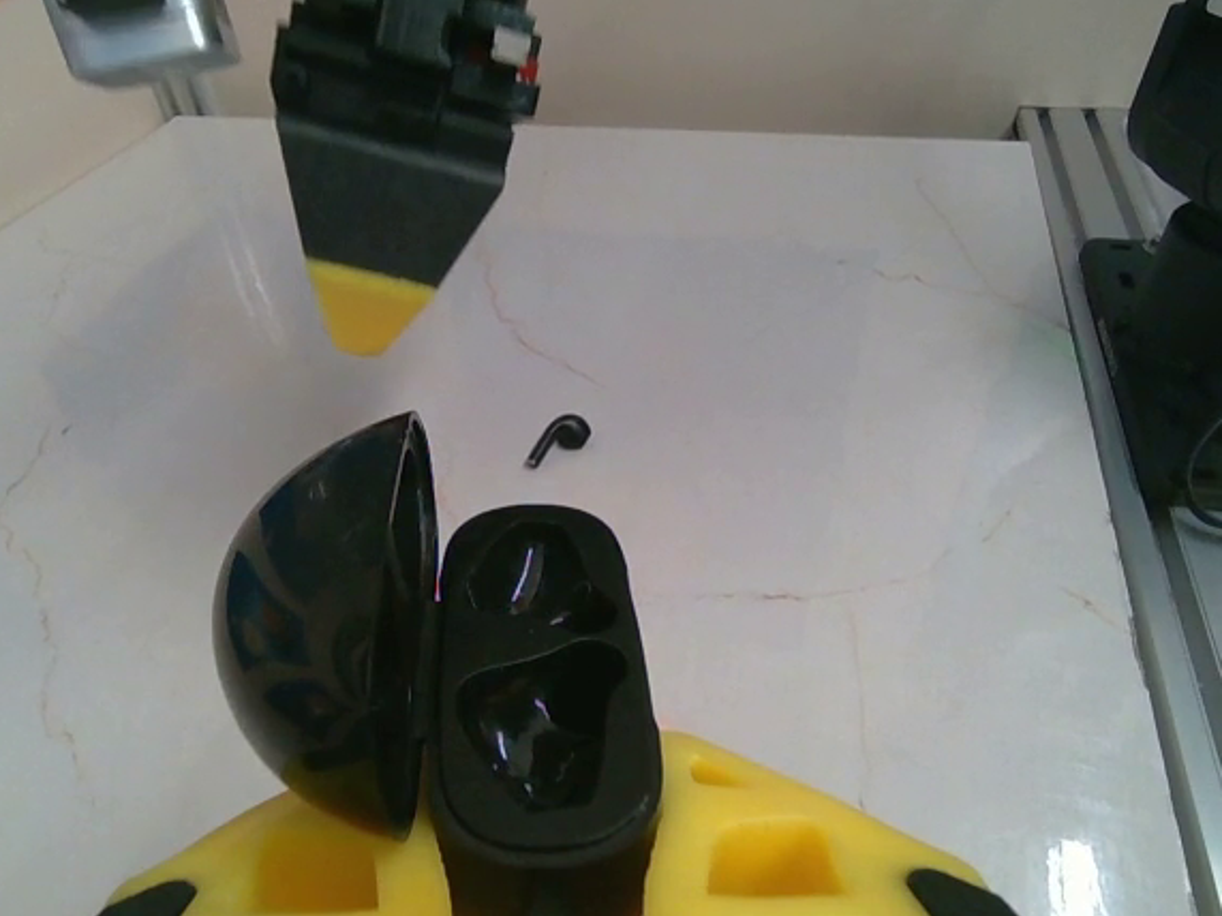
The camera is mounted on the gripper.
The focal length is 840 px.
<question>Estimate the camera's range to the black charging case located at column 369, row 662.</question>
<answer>That's 68 mm.</answer>
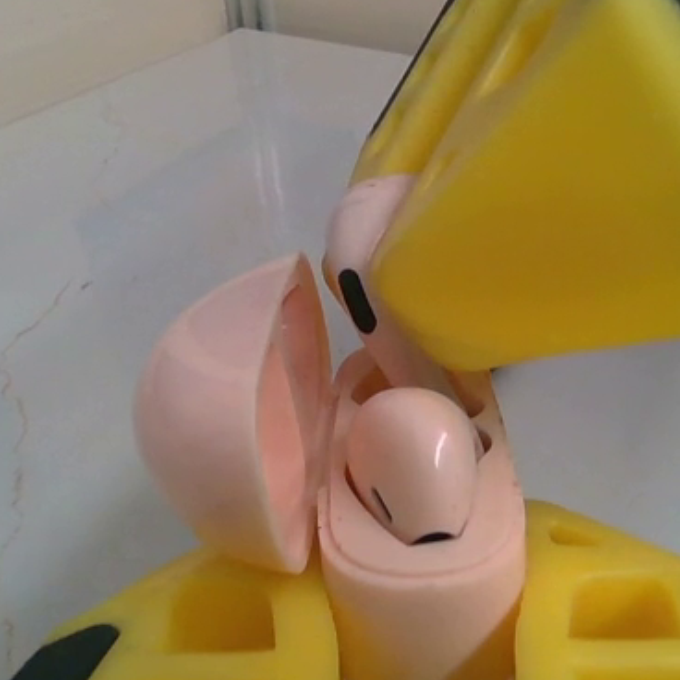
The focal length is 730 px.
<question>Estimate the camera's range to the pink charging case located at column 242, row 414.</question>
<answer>That's 62 mm.</answer>
